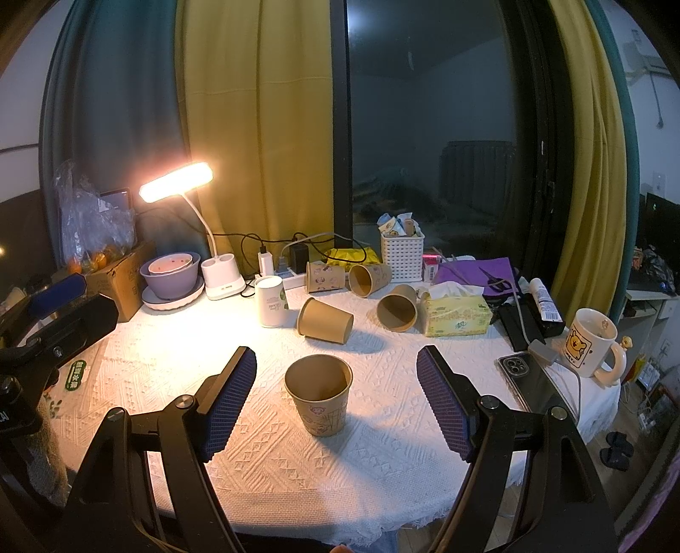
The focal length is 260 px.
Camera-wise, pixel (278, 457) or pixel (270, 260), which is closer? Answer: pixel (278, 457)
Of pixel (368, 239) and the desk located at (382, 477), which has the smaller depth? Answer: desk located at (382, 477)
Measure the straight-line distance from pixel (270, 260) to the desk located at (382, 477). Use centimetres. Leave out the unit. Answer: 50.4
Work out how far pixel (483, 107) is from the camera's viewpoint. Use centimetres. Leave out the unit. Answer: 71.5
